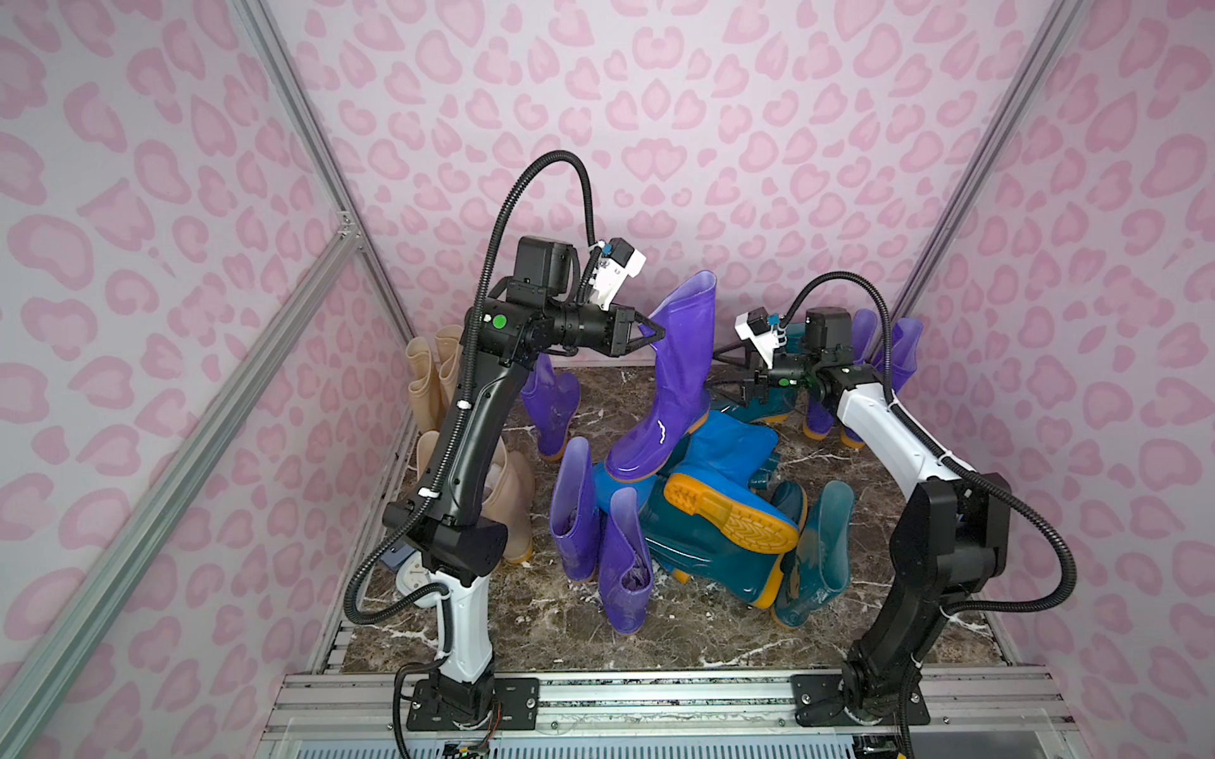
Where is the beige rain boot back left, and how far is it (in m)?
(424, 388), 0.838 m
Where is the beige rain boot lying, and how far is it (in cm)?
(427, 441), 76.7 cm
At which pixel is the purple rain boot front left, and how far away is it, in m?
(575, 523), 0.665 m
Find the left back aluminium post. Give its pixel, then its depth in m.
(259, 17), 0.697 m
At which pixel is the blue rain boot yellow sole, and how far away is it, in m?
(722, 455), 0.916 m
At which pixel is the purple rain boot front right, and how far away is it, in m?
(624, 547), 0.650 m
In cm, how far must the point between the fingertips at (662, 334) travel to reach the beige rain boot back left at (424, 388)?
44.4
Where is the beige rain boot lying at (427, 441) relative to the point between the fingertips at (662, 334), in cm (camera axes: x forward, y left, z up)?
9.1, 37.3, -15.9
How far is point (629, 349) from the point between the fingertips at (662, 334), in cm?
6.5
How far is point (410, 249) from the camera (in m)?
1.018
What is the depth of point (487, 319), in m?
0.504
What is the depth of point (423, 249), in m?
1.019
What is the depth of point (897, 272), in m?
1.068
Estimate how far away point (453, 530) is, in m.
0.478
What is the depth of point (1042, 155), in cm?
77.4
